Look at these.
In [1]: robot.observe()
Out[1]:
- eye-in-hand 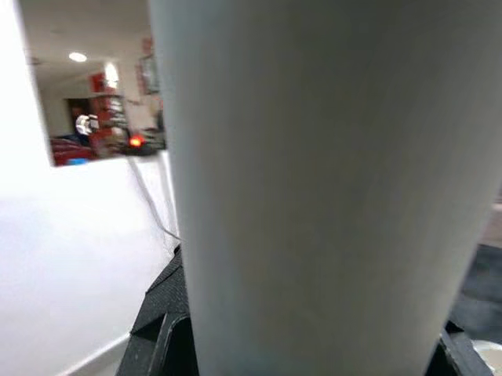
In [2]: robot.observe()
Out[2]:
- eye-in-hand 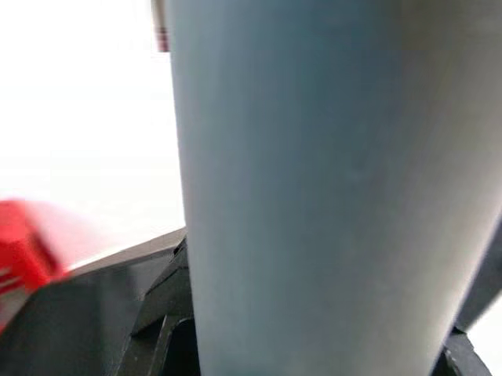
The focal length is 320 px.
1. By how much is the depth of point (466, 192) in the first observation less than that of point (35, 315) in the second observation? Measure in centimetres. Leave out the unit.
25.3
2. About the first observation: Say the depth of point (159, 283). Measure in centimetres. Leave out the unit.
7.6
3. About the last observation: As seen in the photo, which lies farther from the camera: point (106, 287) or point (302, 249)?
point (106, 287)
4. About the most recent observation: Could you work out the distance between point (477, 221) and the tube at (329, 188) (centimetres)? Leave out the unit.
2.4
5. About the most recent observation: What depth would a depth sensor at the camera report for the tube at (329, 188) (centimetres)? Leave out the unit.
4.3
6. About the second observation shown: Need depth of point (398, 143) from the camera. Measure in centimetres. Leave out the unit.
4.0
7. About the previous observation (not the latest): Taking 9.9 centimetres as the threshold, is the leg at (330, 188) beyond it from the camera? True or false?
false
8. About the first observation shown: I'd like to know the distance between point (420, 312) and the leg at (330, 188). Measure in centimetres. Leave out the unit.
3.0
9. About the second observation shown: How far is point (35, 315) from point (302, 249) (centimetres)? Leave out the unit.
34.1
